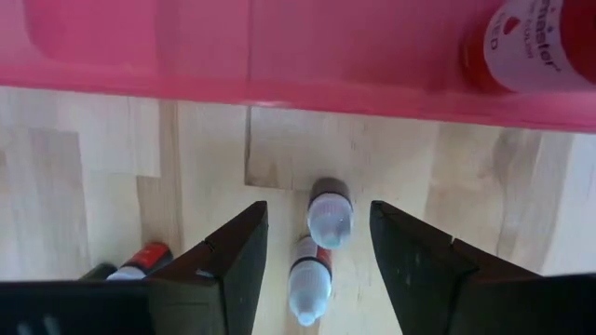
<question>Once the picture is rotated 180 degrees, which would have the smaller top-origin y pixel value, the orange bottle at x=528, y=52 or the small bottle at x=311, y=268?</question>
<answer>the small bottle</answer>
<question>If the arm slides the white cap at x=330, y=219 to the right in the image, does that move it toward or away from the orange bottle at x=528, y=52?</question>
<answer>toward</answer>
<question>Moving the center of a region of interest from the orange bottle at x=528, y=52 over to the white cap at x=330, y=219, is the horizontal move to the left or right?</question>
<answer>left</answer>
<question>Sorting objects by depth in ascending order, with depth measured from the camera, which comes last, the small bottle at x=311, y=268 or the orange bottle at x=528, y=52?</question>
<answer>the small bottle</answer>
